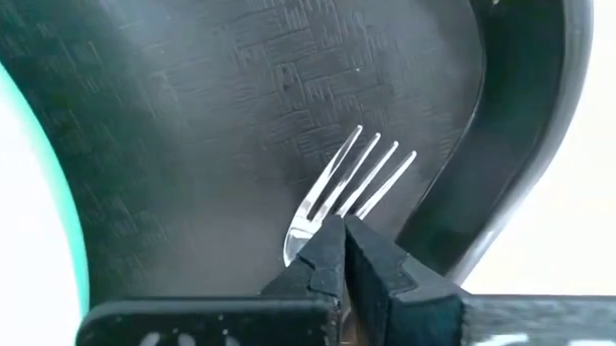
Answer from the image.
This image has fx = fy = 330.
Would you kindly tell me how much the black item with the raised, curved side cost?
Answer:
I'm sorry, but I can't tell its price from the photo.
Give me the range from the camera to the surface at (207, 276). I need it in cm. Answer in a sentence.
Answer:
From where the picture was taken, the surface at (207, 276) is about 13.2 centimetres away.
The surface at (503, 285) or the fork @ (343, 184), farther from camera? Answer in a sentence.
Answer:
Of the surface at (503, 285) and the fork @ (343, 184), the more distant from the viewpoint is the surface at (503, 285).
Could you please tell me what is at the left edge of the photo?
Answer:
A white object with a curved teal rim
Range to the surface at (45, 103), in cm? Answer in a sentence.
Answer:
The surface at (45, 103) has a depth from the camera of 10.7 centimetres.
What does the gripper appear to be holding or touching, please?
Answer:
A metal fork
